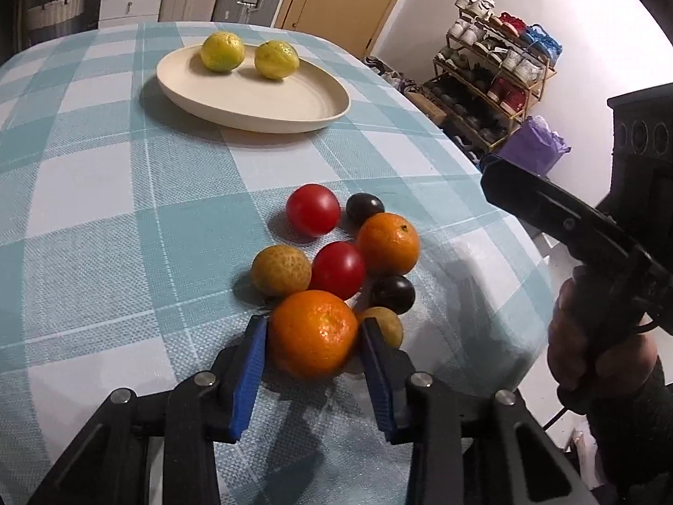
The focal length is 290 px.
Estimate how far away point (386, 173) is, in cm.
29.6
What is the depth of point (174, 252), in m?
0.161
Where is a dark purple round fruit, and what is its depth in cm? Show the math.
Position in the image: (363, 206)
Edges: (348, 215), (377, 197)
Apparent span = √((377 - 348)² + (215 - 197)²) = 34 px
True span ≈ 2.6 cm
Depth = focal length × true span / apparent span = 290 × 2.6 / 34 = 22.2 cm
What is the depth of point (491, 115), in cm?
153.8
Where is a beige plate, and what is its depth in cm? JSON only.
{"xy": [309, 100], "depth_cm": 32.4}
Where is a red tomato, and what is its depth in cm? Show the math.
Position in the image: (314, 210)
Edges: (294, 191), (332, 229)
Apparent span = √((332 - 294)² + (229 - 191)²) = 54 px
True span ≈ 3.5 cm
Depth = focal length × true span / apparent span = 290 × 3.5 / 54 = 18.8 cm
